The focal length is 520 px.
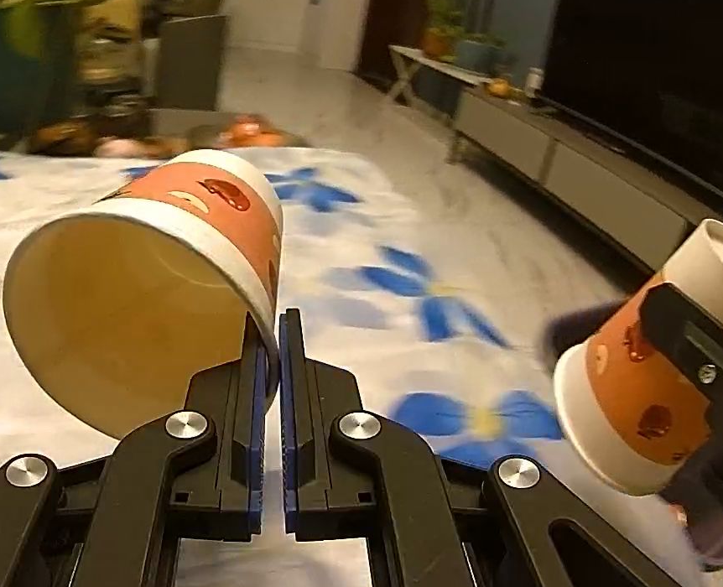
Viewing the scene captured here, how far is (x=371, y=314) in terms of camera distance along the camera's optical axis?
0.978 feet

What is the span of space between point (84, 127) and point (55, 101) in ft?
0.733

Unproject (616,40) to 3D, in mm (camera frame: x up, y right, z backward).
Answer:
(931, 1064, -1676)

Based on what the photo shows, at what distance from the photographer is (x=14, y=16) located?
1.127ft

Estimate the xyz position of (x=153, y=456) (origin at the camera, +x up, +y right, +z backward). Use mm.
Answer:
(-27, -31, -73)

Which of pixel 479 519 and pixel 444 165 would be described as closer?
pixel 479 519

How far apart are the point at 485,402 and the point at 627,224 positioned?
4.974 feet

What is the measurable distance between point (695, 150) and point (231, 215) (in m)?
1.858

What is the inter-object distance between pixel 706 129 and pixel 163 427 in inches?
74.35

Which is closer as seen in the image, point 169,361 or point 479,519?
point 479,519

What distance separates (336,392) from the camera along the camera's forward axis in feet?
0.324

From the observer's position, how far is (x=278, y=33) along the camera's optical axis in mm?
4370

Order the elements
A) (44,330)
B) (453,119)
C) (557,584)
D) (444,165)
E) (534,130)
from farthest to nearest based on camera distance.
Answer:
1. (453,119)
2. (444,165)
3. (534,130)
4. (44,330)
5. (557,584)

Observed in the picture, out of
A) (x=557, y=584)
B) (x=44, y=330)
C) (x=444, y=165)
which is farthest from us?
(x=444, y=165)

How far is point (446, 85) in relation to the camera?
2.938 metres

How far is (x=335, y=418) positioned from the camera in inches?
3.54

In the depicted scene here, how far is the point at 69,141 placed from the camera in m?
0.637

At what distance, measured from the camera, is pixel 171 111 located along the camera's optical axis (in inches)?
40.52

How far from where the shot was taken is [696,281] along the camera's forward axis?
0.438 ft

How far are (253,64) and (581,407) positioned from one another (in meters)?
4.122

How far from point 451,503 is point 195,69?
215.0cm

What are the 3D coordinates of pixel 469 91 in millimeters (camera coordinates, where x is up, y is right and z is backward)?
(917, 529, -2232)
